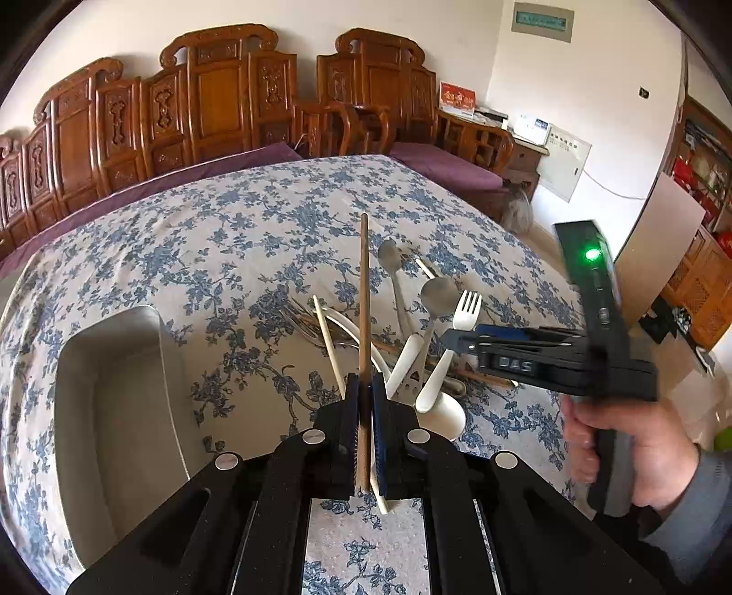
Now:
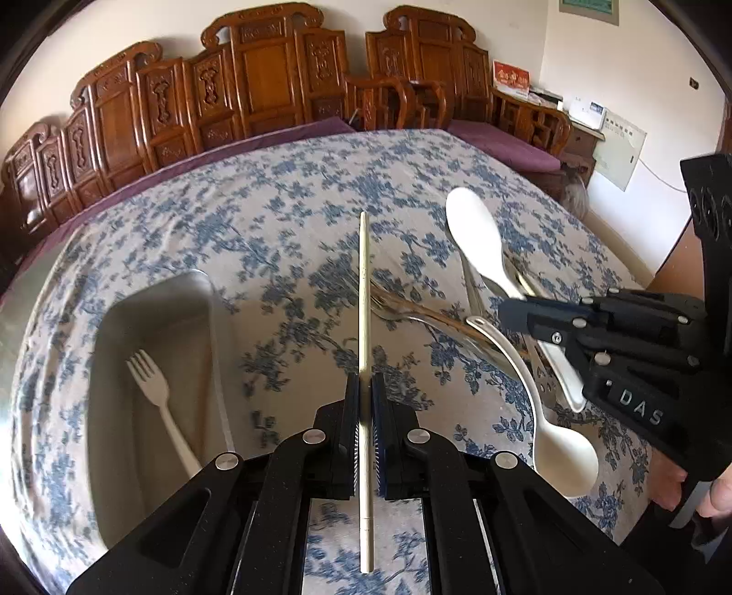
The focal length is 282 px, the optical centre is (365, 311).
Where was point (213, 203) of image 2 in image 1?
[161, 234]
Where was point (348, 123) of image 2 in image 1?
[294, 148]
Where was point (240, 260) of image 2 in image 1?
[186, 292]
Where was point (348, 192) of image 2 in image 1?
[287, 223]
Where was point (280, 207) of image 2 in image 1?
[223, 239]
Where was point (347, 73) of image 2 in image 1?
[296, 98]
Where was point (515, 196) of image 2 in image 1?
[451, 218]
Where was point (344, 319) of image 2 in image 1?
[282, 347]
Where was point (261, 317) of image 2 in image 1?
[207, 348]
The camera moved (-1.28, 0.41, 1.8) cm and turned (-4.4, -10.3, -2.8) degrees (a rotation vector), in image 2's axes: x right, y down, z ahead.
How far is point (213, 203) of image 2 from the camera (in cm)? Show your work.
Same point in image 1: (161, 234)
Lens distortion: too large to triangulate
Depth ≈ 36.5 cm
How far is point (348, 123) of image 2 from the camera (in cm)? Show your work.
Same point in image 1: (294, 148)
Lens distortion: too large to triangulate
Depth ≈ 96.9 cm
